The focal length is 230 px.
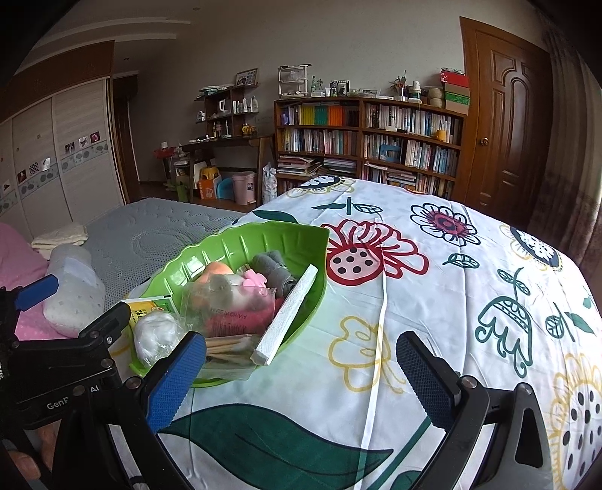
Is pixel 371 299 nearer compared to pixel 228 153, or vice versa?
pixel 371 299

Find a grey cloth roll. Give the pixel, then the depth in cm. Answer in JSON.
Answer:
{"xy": [271, 266], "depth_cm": 24.9}

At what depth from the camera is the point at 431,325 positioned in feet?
0.682

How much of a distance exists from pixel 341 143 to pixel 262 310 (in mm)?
1922

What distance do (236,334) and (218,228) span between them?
0.994m

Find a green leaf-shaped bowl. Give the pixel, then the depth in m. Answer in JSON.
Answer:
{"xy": [241, 241], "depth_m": 0.291}

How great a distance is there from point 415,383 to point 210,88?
2.985 m

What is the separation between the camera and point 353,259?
11.71 inches

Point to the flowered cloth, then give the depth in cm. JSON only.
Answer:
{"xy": [452, 302], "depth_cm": 22.9}

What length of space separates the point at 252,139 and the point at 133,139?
3.741 metres

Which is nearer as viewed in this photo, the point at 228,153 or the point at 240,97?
the point at 240,97

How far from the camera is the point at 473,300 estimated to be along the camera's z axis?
0.746 ft

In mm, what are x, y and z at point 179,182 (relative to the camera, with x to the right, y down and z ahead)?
(-1655, -1106, 2634)

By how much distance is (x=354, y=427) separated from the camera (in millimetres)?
139

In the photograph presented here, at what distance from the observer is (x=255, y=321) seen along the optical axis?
0.181 metres

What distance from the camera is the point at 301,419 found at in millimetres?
146

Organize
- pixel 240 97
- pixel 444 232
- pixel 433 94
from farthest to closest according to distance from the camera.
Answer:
pixel 240 97 > pixel 433 94 > pixel 444 232

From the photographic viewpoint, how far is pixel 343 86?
1478mm

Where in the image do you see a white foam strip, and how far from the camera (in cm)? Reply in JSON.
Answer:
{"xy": [288, 317], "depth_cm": 17.1}

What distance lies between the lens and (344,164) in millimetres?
1781

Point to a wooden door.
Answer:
(508,124)

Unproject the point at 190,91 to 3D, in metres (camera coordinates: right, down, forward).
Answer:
(-1.513, -2.336, 2.177)
